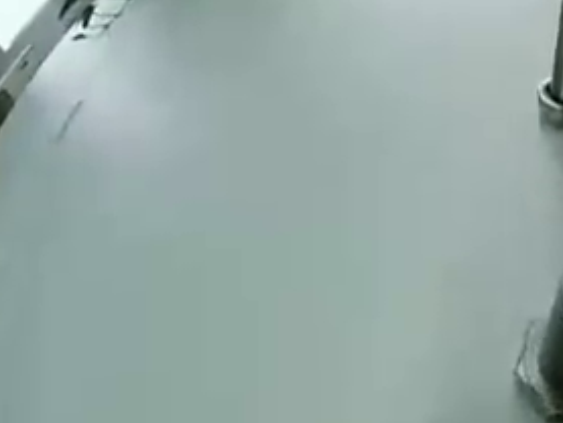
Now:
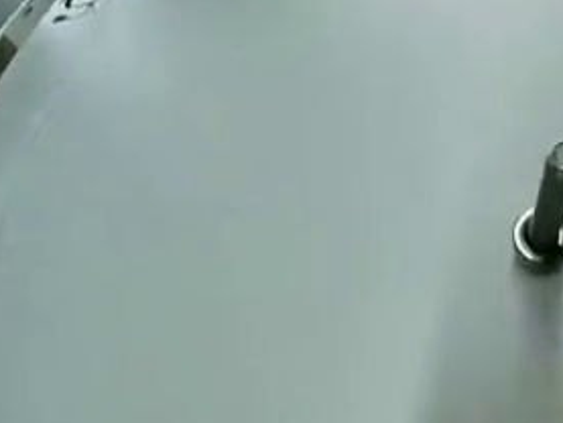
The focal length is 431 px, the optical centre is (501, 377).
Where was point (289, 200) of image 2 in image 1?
[335, 107]
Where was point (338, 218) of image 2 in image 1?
[382, 112]
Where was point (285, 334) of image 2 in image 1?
[334, 198]
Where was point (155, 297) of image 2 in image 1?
[200, 201]
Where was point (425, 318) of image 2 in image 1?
[468, 168]
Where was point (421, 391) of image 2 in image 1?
[469, 223]
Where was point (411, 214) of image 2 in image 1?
[447, 103]
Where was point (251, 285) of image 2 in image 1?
[300, 169]
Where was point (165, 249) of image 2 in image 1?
[212, 163]
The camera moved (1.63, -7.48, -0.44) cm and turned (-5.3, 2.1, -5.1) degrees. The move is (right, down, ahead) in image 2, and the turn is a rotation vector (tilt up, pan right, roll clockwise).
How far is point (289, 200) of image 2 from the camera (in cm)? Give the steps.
Same point in image 1: (335, 107)
Lens distortion: too large to triangulate
Estimated depth ≈ 15.1 cm
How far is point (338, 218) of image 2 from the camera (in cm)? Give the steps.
Same point in image 1: (382, 112)
Lens distortion: too large to triangulate
Estimated depth ≈ 15.1 cm
